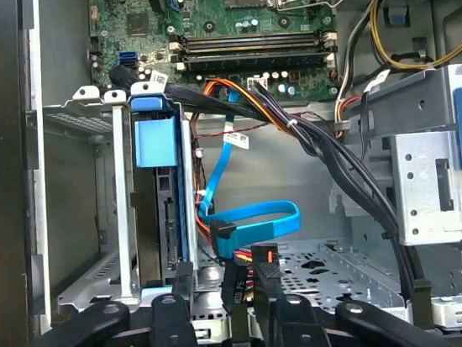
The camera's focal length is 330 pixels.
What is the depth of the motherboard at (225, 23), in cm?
33.1
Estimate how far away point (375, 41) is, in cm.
30.4
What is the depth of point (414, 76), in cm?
20.5
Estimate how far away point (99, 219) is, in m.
0.33
